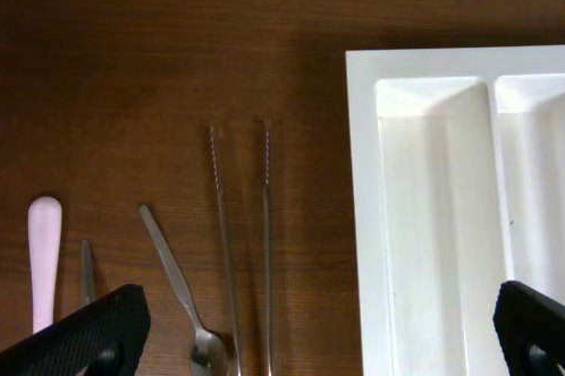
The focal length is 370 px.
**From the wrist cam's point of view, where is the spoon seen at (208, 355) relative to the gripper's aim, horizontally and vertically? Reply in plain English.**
That's 0.081 m left and 0.155 m down.

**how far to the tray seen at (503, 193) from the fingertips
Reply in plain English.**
Roughly 0.174 m.

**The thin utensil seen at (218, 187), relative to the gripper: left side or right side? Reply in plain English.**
left

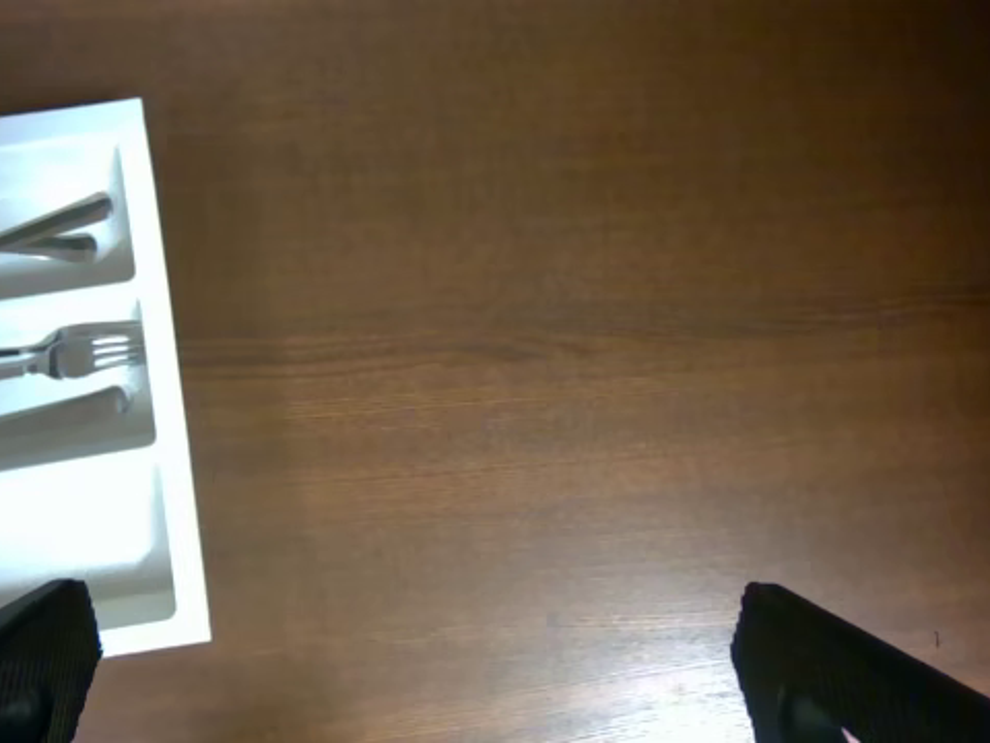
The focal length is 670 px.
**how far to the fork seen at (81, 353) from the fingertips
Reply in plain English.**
Roughly 0.410 m.

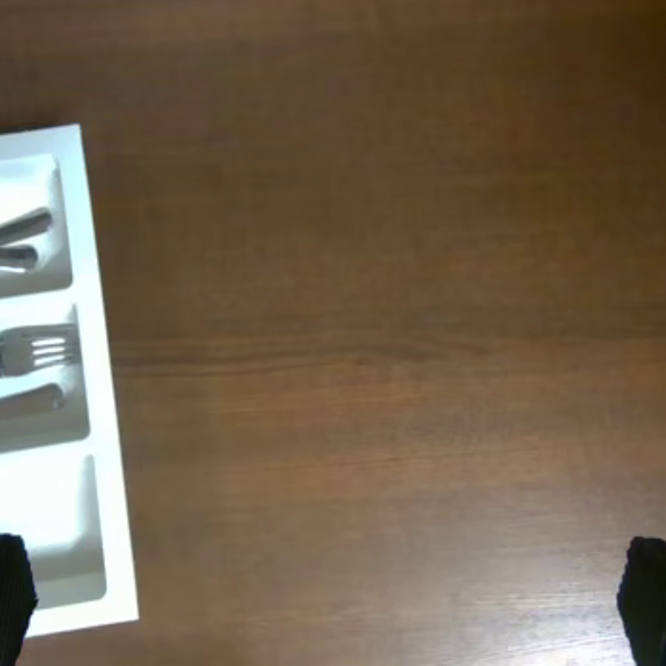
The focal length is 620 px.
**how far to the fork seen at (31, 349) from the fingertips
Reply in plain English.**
Roughly 0.410 m.

